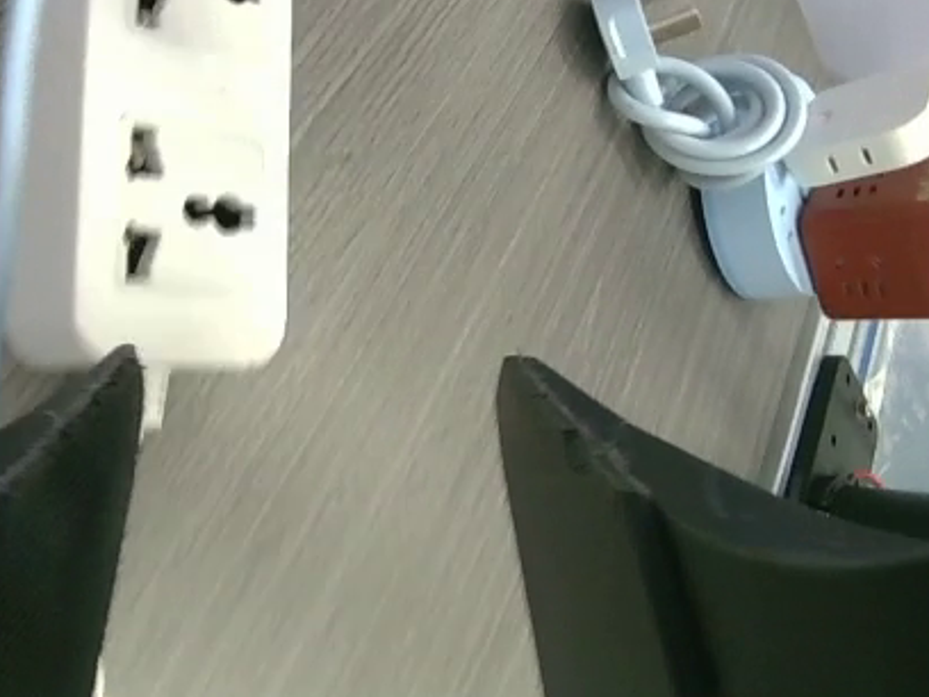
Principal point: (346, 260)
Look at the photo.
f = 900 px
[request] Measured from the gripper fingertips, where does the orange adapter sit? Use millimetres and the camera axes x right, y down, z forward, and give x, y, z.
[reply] (229, -29, 217)
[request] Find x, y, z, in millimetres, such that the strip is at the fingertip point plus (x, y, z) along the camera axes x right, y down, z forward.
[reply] (-32, -59, 27)
